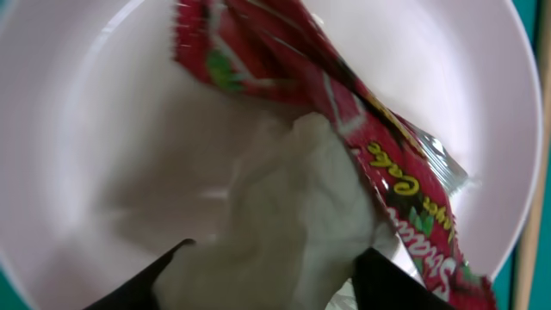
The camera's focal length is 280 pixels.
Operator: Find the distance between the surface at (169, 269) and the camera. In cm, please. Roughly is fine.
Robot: 7
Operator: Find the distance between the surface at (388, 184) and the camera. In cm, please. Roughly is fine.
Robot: 8
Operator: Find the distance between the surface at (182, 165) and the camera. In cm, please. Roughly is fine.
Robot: 11
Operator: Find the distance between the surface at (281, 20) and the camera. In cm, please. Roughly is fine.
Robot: 9
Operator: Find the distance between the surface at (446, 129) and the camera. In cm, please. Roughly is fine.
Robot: 11
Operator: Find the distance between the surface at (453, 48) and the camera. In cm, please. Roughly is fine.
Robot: 10
